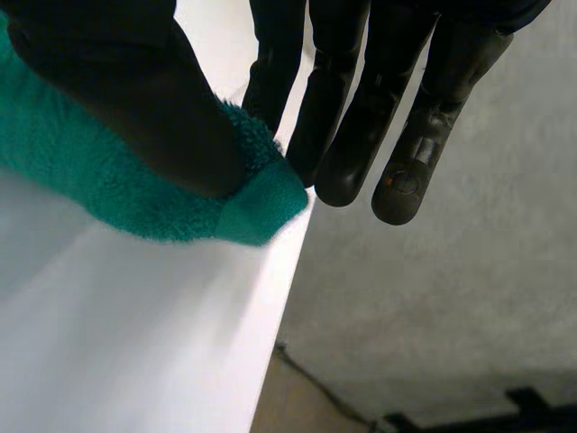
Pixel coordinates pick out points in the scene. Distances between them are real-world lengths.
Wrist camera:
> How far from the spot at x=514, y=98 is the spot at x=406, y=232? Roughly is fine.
330mm.
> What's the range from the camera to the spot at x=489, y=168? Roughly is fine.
654mm.
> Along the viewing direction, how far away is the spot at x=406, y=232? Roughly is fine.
789mm.
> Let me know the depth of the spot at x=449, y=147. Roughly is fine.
654mm.
